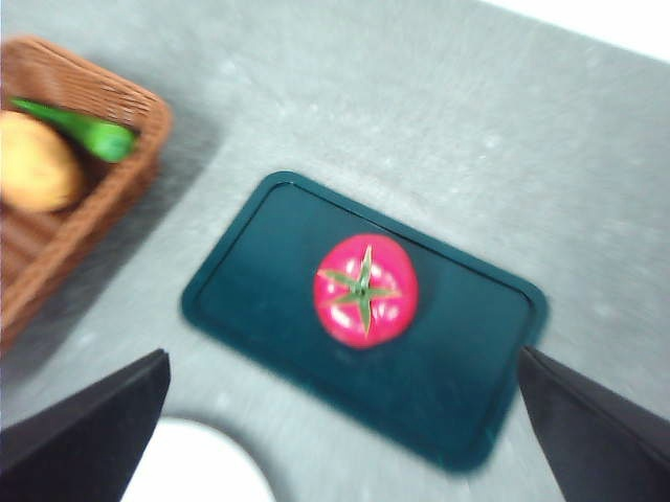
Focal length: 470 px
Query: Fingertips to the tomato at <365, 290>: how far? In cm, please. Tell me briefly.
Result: The tomato at <365, 290> lies roughly 19.1 cm from the fingertips.
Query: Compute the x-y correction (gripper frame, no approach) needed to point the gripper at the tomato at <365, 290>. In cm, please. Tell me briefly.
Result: It's 1.4 cm to the right and 6.7 cm down.
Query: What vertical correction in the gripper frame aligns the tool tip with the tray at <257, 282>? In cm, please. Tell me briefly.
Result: Move 9.5 cm down.
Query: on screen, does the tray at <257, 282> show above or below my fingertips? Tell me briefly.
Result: The tray at <257, 282> appears above the fingertips in the frame.
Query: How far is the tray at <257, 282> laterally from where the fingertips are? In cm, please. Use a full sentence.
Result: To be in line with the tray at <257, 282>, the fingertips should slide 7.2 cm to the left.
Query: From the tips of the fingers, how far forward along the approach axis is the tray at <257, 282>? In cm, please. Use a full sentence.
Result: Projected onto the approach axis, the distance from the fingertips to the tray at <257, 282> comes to 25.1 cm.
